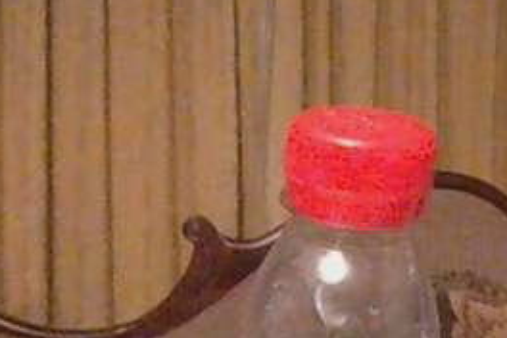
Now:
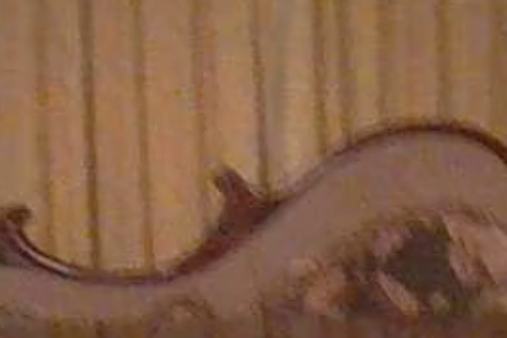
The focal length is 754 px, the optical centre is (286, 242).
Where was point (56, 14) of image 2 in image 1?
[16, 30]
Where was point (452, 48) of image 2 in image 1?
[453, 84]
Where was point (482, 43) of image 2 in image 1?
[486, 79]
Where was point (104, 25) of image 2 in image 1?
[69, 45]
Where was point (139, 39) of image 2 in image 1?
[107, 61]
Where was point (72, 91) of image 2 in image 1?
[30, 115]
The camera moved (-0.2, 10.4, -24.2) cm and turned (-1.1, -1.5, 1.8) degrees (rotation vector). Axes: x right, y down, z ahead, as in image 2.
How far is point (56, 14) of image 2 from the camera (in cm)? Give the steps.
Same point in image 1: (16, 30)
Lens distortion: small
Corrected for the turn = (16, 30) rotated by (1.1, 1.5, -1.8) degrees = (30, 25)
Disparity in x = 30 - 56 = -26 px
Pixels from centre = 30 - 286 = -256 px
Depth = (focal length × move right - pixels from centre × move ahead) / disparity = (754 × (-0.2) - (-256) × (-24.2)) / (-26) = (-150.8 - 6195.2) / (-26) = -6346 / (-26) = 244.1 cm
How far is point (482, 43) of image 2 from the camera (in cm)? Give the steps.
Same point in image 1: (486, 79)
Lens distortion: small
Corrected for the turn = (486, 79) rotated by (1.1, 1.5, -1.8) degrees = (503, 56)
Disparity in x = 503 - 482 = 21 px
Pixels from centre = 503 - 286 = 217 px
Depth = (focal length × move right - pixels from centre × move ahead) / disparity = (754 × (-0.2) - 217 × (-24.2)) / 21 = (-150.8 - (-5251.4)) / 21 = 5100.6 / 21 = 242.9 cm
